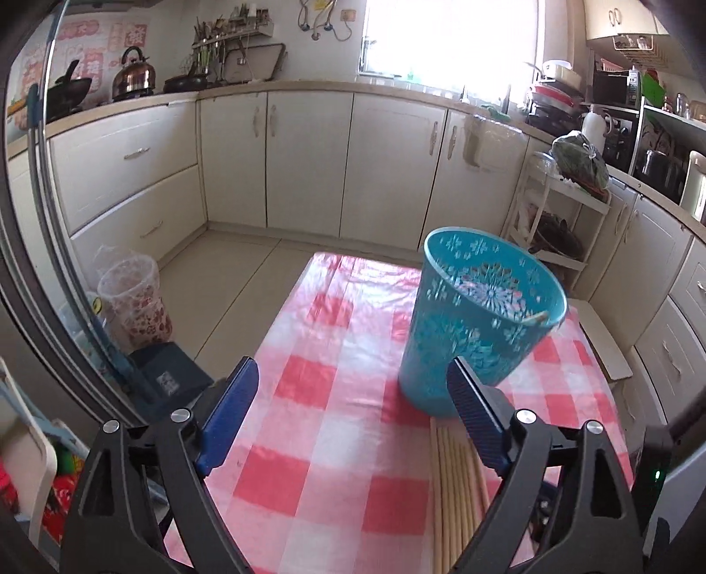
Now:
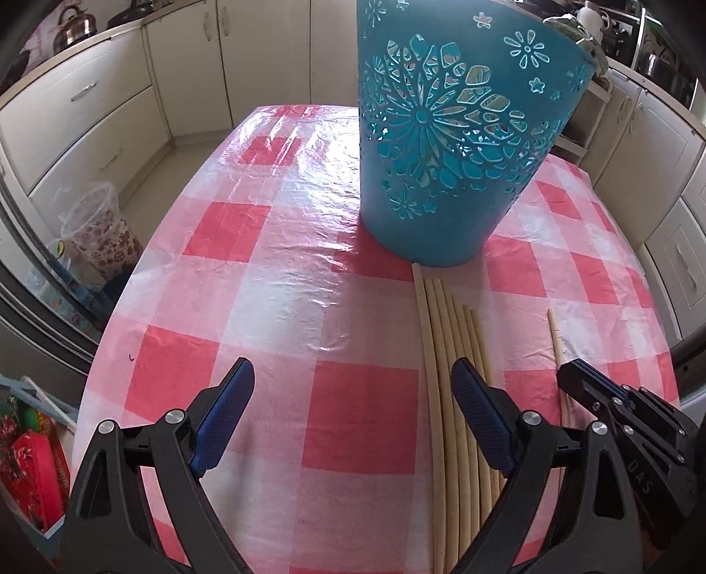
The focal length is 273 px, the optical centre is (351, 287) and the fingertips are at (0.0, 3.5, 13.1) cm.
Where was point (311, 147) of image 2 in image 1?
[361, 312]
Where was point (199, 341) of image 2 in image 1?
[293, 459]
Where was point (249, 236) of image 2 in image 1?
[324, 390]
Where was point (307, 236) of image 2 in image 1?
[363, 395]
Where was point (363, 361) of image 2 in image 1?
[398, 476]
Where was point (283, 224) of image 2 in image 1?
[346, 384]
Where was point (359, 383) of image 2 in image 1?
[395, 488]
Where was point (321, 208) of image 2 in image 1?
[372, 373]
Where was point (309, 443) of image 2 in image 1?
[366, 519]
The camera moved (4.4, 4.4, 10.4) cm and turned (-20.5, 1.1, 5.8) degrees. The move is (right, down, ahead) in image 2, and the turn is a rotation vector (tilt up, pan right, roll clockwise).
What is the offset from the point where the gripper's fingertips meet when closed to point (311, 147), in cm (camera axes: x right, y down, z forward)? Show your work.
In image 1: (361, 312)
Lens distortion: too large to triangulate
Depth by eye ~ 24.5 cm
Right of the camera ~ -4.0 cm
Down from the camera ~ -13.9 cm
From the fingertips = (right, down, depth) - fingertips = (-4.0, -13.9, 24.5) - (0.0, 3.5, 13.1) = (-4.0, -17.4, 11.4) cm
If I closed now, would that point be between the fingertips? no
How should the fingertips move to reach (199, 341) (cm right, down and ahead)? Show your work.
In image 1: (293, 459)
Lens distortion: too large to triangulate
Depth by eye ~ 13.4 cm
Right of the camera ~ -8.6 cm
Down from the camera ~ 3.0 cm
From the fingertips = (right, down, depth) - fingertips = (-8.6, 3.0, 13.4) - (0.0, 3.5, 13.1) = (-8.6, -0.5, 0.3) cm
If I closed now, would that point be between the fingertips? no
